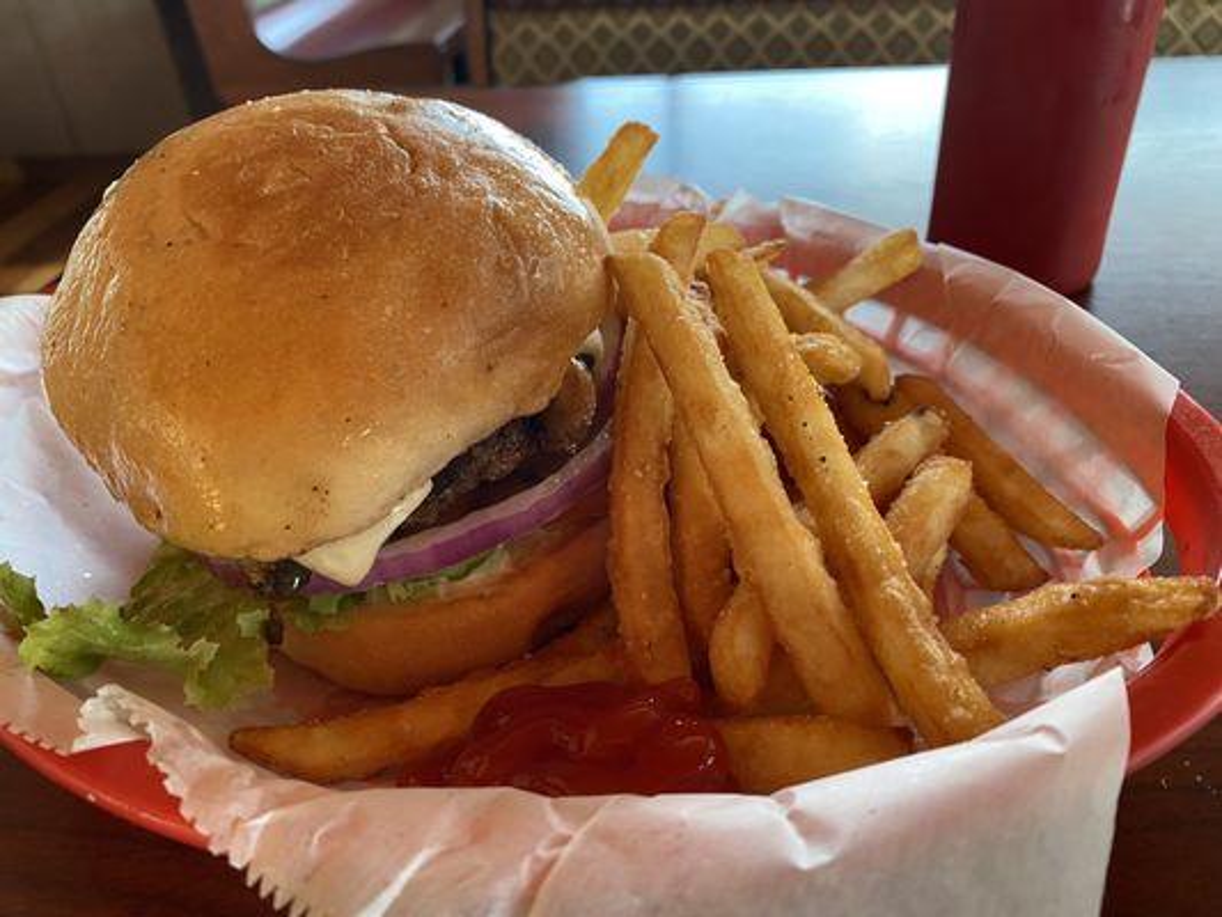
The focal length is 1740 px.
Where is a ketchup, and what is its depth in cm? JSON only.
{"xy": [588, 743], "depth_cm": 31.4}
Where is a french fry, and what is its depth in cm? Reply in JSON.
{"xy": [844, 514], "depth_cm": 31.1}
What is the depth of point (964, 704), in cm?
29.2
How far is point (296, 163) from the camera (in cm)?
33.9
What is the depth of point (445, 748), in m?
0.331
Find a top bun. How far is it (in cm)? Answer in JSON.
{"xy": [315, 312], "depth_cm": 32.0}
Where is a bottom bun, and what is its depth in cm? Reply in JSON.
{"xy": [461, 620], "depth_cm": 35.5}
